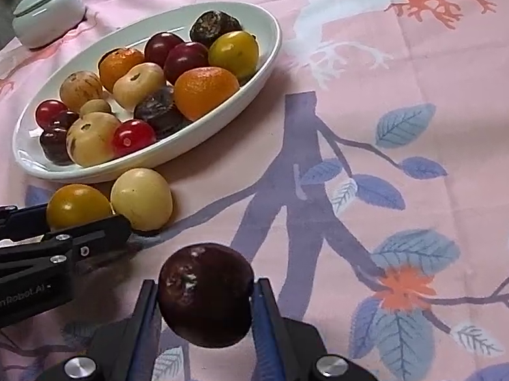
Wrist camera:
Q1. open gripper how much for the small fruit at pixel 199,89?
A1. 44 millimetres

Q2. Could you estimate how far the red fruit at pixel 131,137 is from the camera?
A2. 264 millimetres

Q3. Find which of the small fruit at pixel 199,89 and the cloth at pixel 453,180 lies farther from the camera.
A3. The small fruit

